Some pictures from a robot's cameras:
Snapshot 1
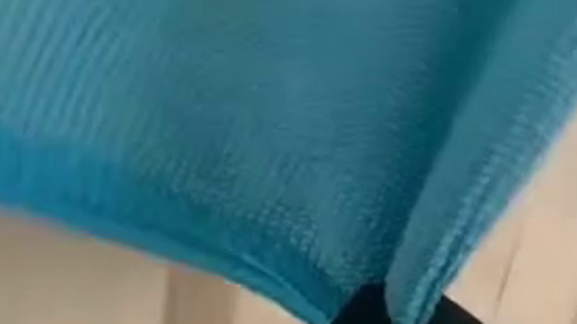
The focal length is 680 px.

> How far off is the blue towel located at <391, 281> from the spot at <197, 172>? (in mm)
roughly 41 millimeters
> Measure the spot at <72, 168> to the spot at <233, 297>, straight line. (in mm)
roughly 42 millimeters
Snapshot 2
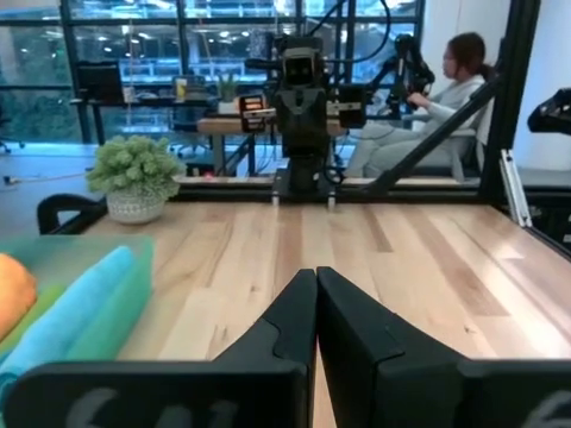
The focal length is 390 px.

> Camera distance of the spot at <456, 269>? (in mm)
roughly 500 millimeters
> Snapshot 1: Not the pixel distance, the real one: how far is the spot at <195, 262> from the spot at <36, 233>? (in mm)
roughly 28 millimeters
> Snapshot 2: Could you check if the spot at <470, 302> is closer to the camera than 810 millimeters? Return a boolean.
true
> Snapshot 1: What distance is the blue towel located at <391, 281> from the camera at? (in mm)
roughly 103 millimeters
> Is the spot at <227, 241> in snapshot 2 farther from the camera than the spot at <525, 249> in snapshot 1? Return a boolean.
true
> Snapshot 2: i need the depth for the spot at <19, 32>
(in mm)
roughly 3602 millimeters
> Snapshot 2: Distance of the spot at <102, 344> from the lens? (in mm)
roughly 320 millimeters
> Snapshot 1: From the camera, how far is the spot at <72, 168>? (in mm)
roughly 116 millimeters
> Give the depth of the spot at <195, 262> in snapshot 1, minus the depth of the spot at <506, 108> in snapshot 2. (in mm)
-565 millimeters
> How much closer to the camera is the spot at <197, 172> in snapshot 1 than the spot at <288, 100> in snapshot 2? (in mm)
434 millimeters
